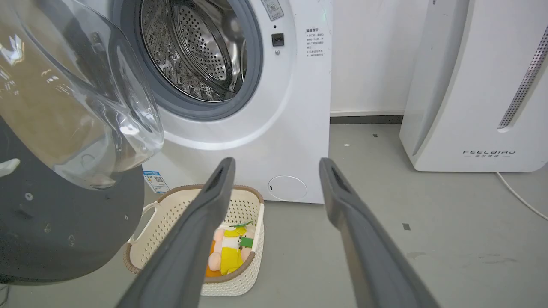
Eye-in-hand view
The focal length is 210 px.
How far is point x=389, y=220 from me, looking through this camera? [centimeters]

59.0 cm

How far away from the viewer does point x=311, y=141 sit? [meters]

0.495 m

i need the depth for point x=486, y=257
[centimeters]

47.1 cm

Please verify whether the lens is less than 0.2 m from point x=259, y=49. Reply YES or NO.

NO

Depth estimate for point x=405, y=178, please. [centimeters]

70.0 cm

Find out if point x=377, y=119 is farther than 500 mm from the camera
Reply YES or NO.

YES

